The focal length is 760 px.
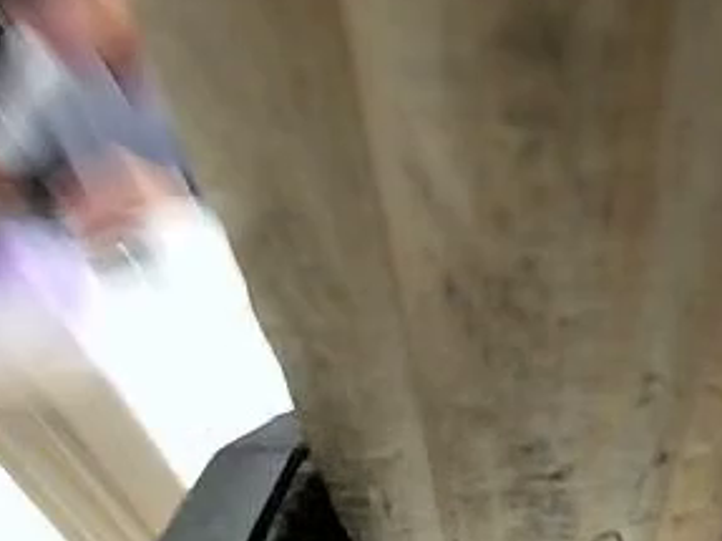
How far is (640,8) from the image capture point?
0.033 m

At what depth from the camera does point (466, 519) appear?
0.063m

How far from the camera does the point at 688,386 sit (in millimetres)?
50

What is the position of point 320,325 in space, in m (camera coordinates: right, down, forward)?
(-0.003, 0.004, 0.054)

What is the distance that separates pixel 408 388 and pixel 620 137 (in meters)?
0.025

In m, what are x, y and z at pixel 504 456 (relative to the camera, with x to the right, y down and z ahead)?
(0.011, 0.014, 0.057)

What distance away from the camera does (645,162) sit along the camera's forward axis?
0.038 meters

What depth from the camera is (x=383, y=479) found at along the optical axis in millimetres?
63

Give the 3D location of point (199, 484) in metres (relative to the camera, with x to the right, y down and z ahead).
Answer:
(-0.014, 0.020, 0.073)

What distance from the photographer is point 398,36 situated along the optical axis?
3.7 centimetres

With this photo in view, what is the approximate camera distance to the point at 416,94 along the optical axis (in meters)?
0.039

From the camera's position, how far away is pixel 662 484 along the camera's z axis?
0.056 meters

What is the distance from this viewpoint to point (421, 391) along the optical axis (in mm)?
55
